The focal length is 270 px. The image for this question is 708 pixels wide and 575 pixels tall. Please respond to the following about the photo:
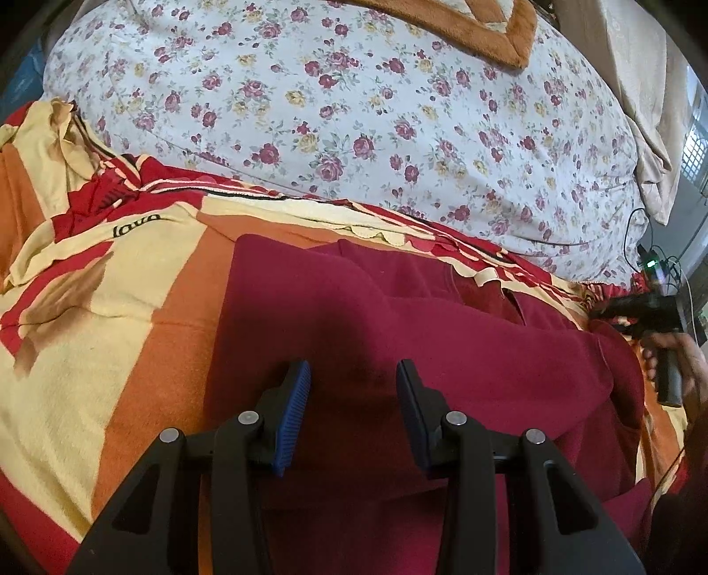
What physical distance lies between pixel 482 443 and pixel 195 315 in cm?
15.6

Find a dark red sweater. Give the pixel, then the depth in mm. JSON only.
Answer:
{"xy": [398, 336], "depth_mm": 157}

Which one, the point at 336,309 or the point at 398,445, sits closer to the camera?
the point at 398,445

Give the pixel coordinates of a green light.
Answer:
(650, 263)

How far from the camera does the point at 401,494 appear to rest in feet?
0.333

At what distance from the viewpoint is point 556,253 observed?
398 mm

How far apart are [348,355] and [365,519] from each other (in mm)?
82

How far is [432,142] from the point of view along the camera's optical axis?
0.301 metres

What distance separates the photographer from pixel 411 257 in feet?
0.784

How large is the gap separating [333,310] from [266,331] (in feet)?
0.122

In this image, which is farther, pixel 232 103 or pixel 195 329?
pixel 232 103

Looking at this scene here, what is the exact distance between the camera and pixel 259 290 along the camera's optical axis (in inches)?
5.47

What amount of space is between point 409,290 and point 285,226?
13.4 cm

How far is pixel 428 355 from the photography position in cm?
15.5

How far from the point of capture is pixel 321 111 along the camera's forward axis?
26.9 centimetres

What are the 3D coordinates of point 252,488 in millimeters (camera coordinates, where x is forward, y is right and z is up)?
(50, -25, -46)

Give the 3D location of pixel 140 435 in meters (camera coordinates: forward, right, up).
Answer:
(0.084, -0.099, -0.064)

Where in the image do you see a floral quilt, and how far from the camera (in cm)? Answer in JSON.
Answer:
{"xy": [354, 111], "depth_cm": 27.7}

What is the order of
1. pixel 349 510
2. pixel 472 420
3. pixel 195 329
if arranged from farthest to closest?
1. pixel 195 329
2. pixel 349 510
3. pixel 472 420

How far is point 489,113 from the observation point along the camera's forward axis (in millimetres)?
320
